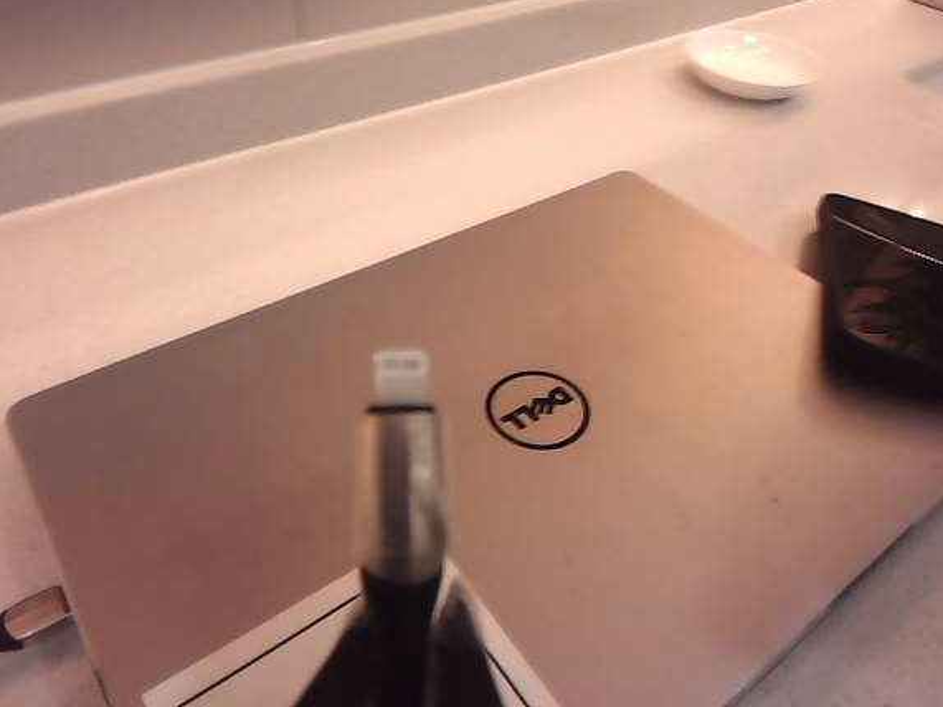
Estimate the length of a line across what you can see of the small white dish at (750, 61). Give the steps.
Real size ≈ 9.7 cm
Edges: (689, 58), (812, 71)
Size in the image = √((812 − 689)² + (71 − 58)²) = 124 px
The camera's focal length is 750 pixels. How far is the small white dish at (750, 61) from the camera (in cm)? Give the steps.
Distance from the camera = focal length × real size / size in the image = 750 × 9.7 / 124 = 58.7 cm
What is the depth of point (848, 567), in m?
0.243
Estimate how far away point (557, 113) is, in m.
0.525
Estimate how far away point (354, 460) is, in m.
0.264
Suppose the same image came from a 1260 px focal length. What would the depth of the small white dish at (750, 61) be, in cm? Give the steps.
Distance from the camera = focal length × real size / size in the image = 1260 × 9.7 / 124 = 98.6 cm
